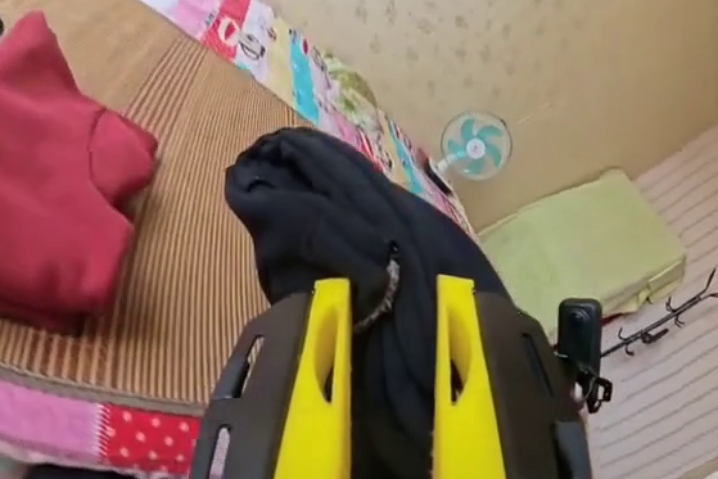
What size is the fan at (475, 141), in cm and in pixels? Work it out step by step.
Physical span ≈ 35.9 cm
Edges: (470, 179), (479, 112)
Span in pixels = sqrt((479 - 470)^2 + (179 - 112)^2) = 68 px
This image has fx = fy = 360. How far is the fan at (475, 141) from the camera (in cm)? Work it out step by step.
Distance from the camera = focal length * physical span / span in pixels = 360 * 35.9 / 68 = 190.1 cm
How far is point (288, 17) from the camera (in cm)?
128.3
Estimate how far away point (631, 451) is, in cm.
222.2
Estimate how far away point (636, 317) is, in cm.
246.4
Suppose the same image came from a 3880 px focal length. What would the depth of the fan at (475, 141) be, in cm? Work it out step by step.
Distance from the camera = focal length * physical span / span in pixels = 3880 * 35.9 / 68 = 2048.4 cm
